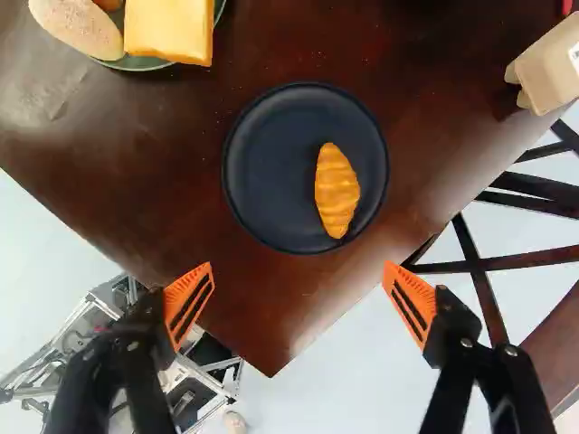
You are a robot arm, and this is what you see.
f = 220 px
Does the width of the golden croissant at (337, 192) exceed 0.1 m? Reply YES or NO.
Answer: NO
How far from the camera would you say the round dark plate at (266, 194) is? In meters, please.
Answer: 0.348 m
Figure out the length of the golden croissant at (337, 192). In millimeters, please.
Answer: 138 mm
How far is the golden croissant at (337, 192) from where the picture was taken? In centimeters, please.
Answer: 31.0 cm
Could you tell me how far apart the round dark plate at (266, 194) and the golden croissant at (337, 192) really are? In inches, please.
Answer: 4.5 in
